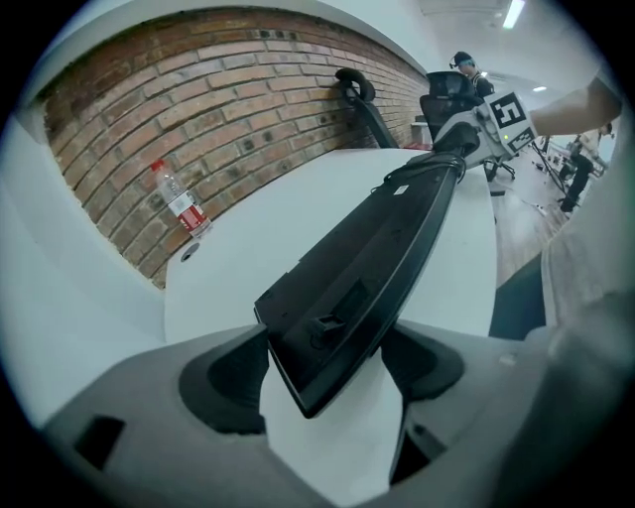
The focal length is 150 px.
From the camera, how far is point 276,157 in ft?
1.547

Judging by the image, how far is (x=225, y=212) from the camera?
1.366 ft

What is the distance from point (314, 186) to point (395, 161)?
0.247 metres

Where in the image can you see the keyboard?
[377,259]

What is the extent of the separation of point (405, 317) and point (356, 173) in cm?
35.5

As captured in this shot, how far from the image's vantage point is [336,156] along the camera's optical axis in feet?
1.727

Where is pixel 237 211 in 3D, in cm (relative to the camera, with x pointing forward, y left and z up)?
(38.8, 23.9, 11.5)

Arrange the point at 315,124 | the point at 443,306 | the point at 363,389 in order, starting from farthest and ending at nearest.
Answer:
the point at 315,124
the point at 443,306
the point at 363,389

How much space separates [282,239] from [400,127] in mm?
1573

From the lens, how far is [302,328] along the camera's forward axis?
108mm

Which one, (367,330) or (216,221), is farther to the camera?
(216,221)

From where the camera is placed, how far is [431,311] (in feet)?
0.373

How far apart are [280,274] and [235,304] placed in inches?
2.84

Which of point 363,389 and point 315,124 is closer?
point 363,389

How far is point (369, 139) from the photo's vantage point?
79.0 centimetres

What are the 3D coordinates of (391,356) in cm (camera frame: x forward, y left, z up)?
(9.1, -5.2, -7.7)

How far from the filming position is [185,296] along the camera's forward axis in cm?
21.1

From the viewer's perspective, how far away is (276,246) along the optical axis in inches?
9.16
